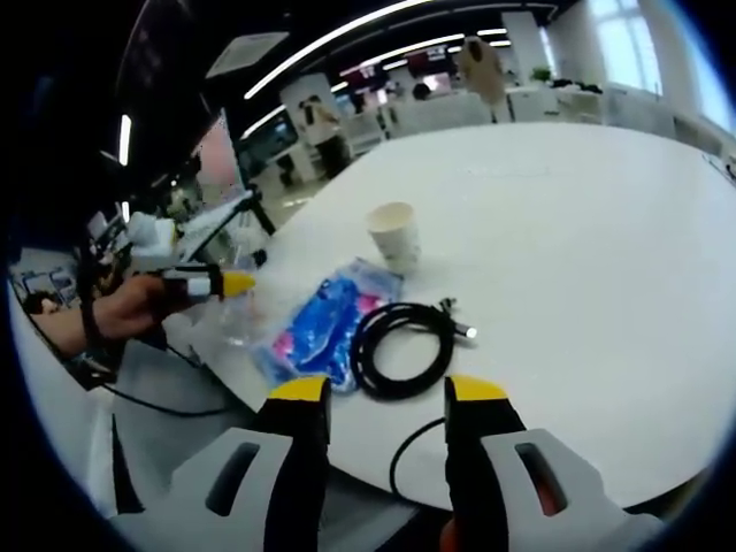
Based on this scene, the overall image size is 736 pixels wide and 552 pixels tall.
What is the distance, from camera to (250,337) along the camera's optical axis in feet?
1.13

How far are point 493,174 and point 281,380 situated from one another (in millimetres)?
546

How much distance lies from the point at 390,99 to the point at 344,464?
151.92 inches

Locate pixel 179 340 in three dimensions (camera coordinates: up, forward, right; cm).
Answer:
(-17.3, 42.6, -48.3)

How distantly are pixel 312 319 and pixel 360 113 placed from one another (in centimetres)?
306.0

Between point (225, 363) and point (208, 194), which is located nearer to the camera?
point (225, 363)

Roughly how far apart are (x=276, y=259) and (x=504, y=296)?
0.46m

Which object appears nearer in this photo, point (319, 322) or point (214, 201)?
point (319, 322)

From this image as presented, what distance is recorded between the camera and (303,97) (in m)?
3.25

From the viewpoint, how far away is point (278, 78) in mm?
3052

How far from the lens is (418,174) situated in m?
0.60

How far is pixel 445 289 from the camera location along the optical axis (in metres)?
0.29

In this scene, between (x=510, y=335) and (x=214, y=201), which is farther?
(x=214, y=201)

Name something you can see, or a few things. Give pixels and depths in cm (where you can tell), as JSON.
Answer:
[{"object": "cable coil", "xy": [403, 345]}, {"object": "cup", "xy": [393, 235], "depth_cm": 28.0}, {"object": "wipe pack", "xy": [316, 328], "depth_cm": 27.1}]

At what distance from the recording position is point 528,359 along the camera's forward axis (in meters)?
0.18

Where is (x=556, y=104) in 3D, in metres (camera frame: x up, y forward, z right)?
(2.336, 2.142, 2.487)

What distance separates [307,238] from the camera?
53.4cm

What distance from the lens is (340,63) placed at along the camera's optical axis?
2.77 meters
